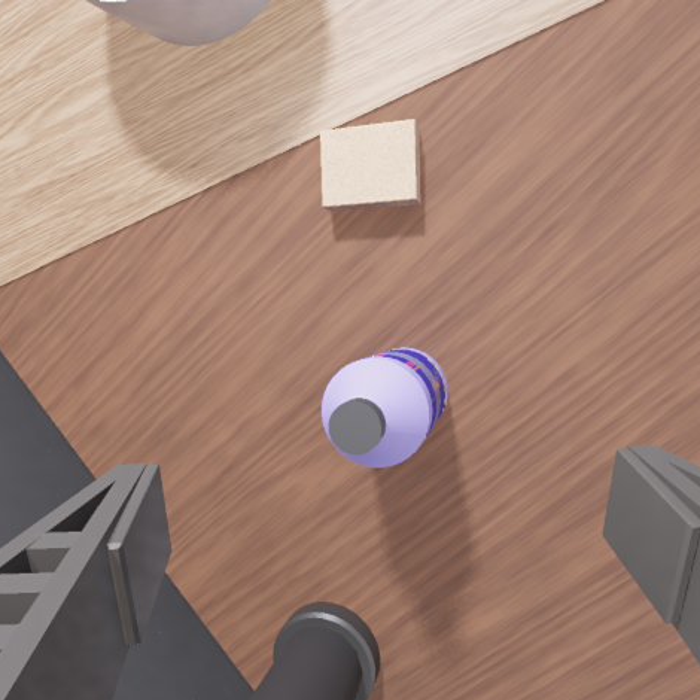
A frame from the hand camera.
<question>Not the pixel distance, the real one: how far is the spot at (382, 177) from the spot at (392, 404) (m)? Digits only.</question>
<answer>0.19</answer>
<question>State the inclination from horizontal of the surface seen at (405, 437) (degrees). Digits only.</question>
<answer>56</answer>
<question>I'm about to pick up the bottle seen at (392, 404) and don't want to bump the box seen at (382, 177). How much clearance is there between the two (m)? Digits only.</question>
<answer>0.11</answer>
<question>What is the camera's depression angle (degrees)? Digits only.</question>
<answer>74</answer>
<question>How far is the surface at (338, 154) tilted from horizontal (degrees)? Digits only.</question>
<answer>0</answer>
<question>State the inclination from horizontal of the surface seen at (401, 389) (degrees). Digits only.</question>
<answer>56</answer>
